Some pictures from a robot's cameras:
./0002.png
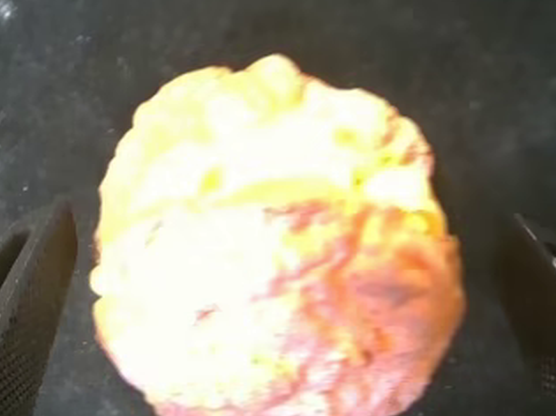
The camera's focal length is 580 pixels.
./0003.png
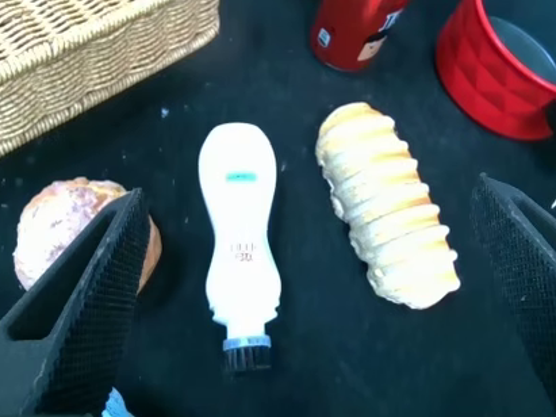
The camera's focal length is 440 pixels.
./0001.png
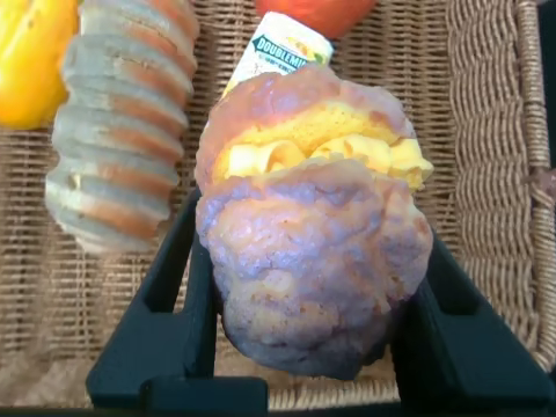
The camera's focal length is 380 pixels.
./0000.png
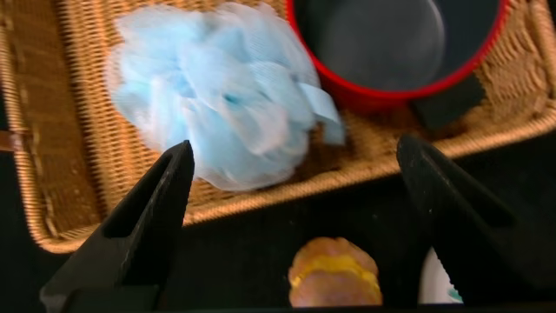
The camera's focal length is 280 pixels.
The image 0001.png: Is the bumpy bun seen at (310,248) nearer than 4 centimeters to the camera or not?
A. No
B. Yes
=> A
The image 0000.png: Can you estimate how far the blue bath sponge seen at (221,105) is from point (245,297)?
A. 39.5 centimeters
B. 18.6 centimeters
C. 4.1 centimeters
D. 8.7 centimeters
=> B
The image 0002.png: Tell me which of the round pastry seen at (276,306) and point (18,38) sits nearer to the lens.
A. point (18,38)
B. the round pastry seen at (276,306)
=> B
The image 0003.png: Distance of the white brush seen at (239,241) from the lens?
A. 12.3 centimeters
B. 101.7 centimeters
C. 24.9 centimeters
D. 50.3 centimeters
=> C
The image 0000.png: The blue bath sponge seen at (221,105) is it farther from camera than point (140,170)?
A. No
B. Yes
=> A
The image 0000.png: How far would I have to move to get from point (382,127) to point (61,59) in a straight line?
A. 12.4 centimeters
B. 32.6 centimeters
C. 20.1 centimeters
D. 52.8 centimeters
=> B
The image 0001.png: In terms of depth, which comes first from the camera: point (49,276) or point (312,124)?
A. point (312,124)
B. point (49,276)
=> A
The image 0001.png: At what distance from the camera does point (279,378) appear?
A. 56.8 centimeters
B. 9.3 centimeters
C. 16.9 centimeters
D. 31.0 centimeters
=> C
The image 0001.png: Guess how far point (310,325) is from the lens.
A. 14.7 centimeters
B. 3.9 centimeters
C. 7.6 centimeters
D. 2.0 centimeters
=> C
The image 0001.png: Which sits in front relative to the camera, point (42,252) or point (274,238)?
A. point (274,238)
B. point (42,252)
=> A
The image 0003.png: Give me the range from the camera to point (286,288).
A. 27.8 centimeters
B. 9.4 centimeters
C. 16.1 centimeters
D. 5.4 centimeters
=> A
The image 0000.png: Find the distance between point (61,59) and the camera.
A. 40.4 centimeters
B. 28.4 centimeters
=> B
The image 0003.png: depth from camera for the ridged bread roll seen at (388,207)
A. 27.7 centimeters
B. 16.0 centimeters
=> A
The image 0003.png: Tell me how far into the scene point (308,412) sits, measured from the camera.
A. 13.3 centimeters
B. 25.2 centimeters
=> B
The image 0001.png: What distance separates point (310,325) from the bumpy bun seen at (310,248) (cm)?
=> 1.6 centimeters
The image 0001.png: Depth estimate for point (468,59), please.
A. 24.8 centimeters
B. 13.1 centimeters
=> A
